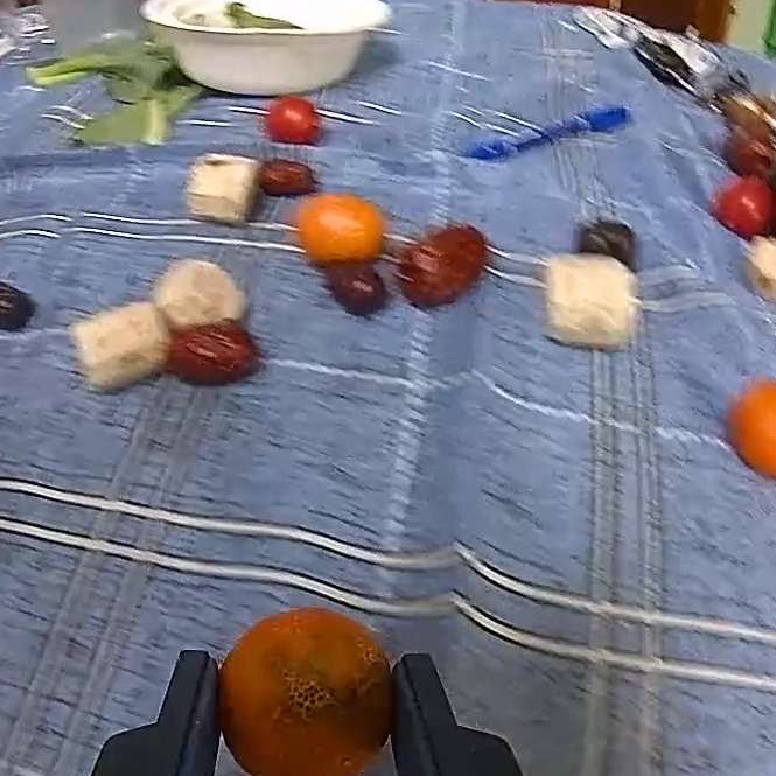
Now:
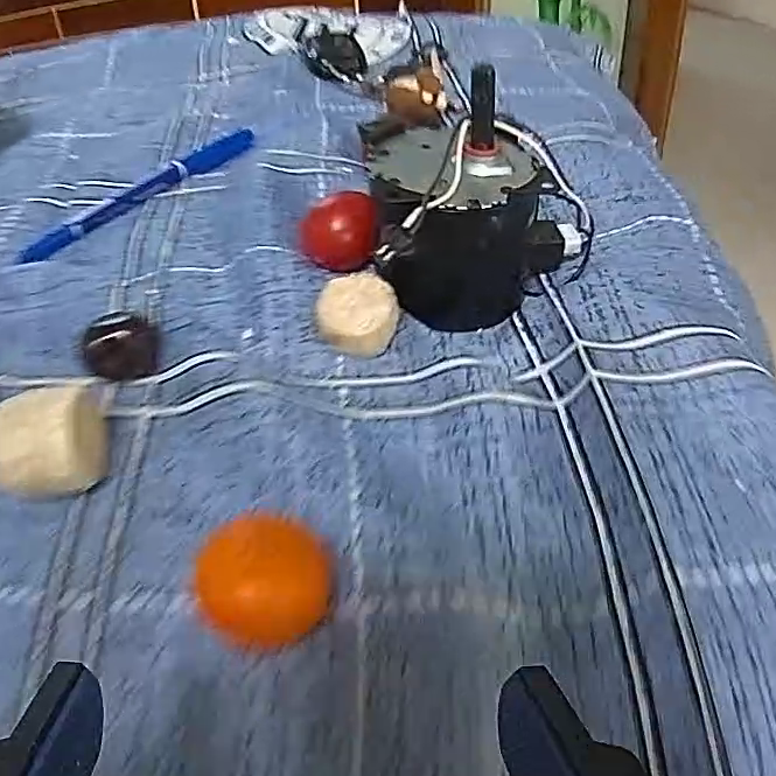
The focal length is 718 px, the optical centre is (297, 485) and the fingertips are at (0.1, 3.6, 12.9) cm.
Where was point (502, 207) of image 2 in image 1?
out of view
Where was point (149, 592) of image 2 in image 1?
[682, 428]
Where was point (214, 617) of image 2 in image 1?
[740, 452]
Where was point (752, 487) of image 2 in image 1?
out of view
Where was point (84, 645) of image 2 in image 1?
[642, 459]
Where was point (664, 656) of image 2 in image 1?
out of view
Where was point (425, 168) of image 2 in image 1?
out of view
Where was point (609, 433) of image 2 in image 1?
out of view
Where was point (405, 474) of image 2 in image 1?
out of view
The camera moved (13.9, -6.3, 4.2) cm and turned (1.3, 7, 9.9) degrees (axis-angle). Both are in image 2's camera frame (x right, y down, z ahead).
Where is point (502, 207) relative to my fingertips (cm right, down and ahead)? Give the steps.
In image 1: out of view, so can't triangulate
Depth by eye ~ 20.6 cm
Right of the camera ~ 6.4 cm
Down from the camera ~ -8.7 cm
From the fingertips = (right, down, depth) - fingertips = (6.4, -8.7, 20.6) - (0.1, 3.6, 12.9) = (6.3, -12.3, 7.7) cm
Between the fingers? no
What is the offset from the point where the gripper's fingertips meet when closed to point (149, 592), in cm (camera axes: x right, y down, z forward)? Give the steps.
In image 1: (682, 428)
Lens distortion: too large to triangulate
Depth by eye ~ 19.1 cm
Right of the camera = (x - centre x) * depth / focal length = (149 - 297) * 19.1 / 718 = -3.9 cm
Down from the camera = (y - centre y) * depth / focal length = (592 - 485) * 19.1 / 718 = 2.8 cm
From the fingertips = (right, down, depth) - fingertips = (-3.9, 2.8, 19.1) - (0.1, 3.6, 12.9) = (-4.0, -0.8, 6.2) cm
Between the fingers? no
